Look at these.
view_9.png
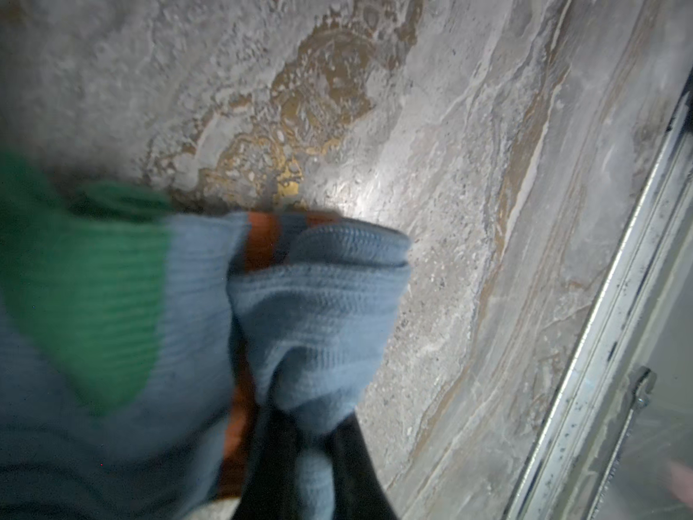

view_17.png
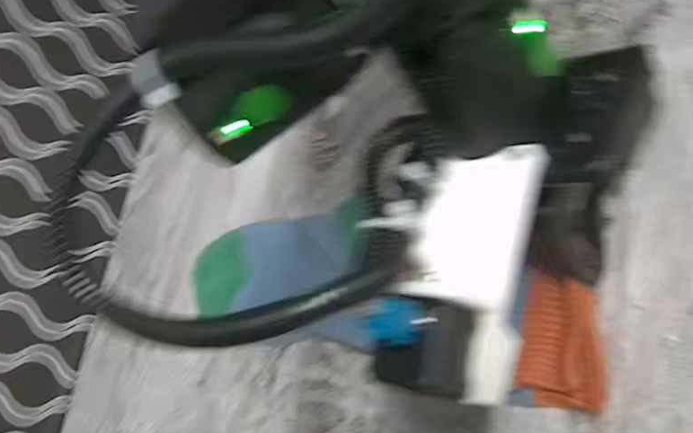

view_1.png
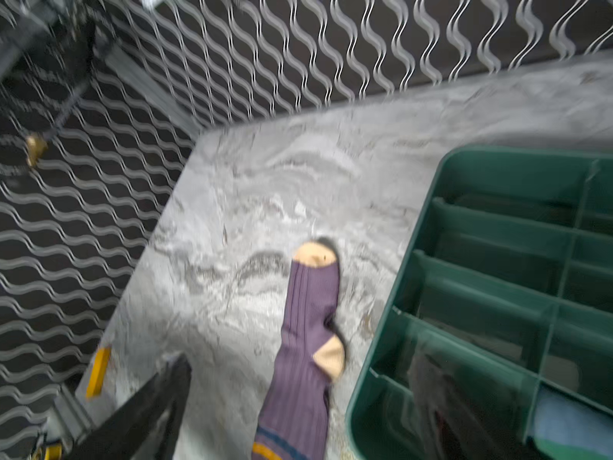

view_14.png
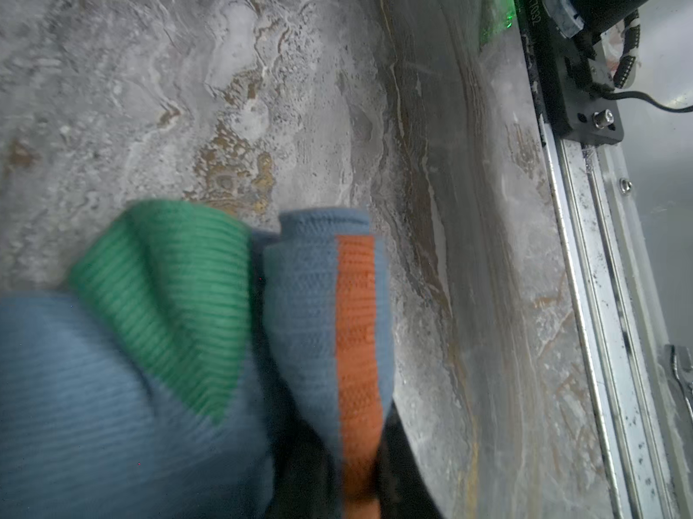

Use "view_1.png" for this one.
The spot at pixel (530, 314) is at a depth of 264 mm.
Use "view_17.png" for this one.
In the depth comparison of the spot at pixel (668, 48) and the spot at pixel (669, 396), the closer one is the spot at pixel (669, 396).
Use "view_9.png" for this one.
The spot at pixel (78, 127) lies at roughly 58 mm from the camera.
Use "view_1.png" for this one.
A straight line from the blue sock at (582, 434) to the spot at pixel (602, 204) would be 191 mm long.
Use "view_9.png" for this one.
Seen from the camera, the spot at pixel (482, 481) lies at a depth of 186 mm.
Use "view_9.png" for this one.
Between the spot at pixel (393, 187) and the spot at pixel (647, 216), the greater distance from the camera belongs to the spot at pixel (647, 216).
